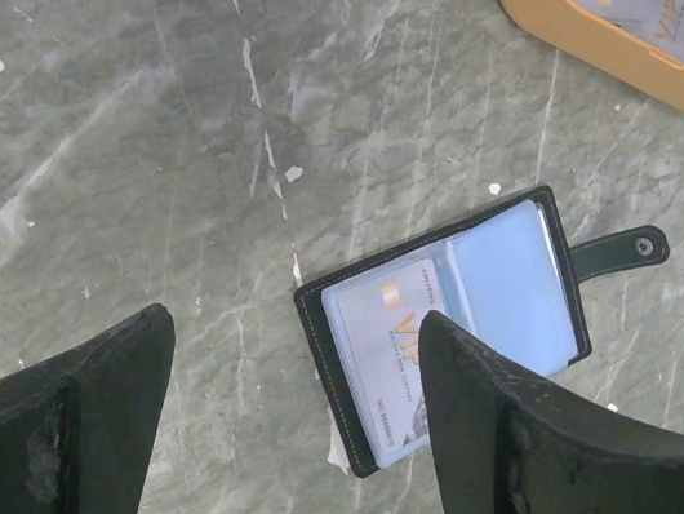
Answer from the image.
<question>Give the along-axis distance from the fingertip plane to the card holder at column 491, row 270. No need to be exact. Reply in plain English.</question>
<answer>Along the gripper's pointing direction, the card holder at column 491, row 270 lies ahead of the fingertips by 9 cm.</answer>
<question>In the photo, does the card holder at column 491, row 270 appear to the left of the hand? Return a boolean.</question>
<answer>False</answer>
